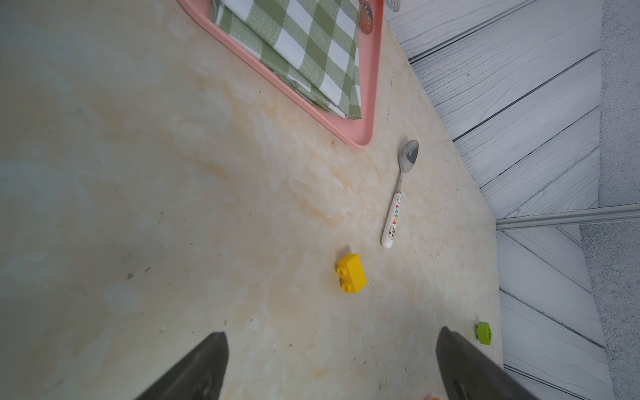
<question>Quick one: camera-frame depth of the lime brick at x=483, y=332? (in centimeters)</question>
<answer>49.0 cm</answer>
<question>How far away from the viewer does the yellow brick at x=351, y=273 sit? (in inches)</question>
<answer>8.6 in</answer>
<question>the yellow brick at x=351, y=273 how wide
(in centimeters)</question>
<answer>2.5 cm</answer>
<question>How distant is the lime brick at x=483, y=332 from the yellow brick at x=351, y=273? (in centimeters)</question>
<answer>45.9 cm</answer>
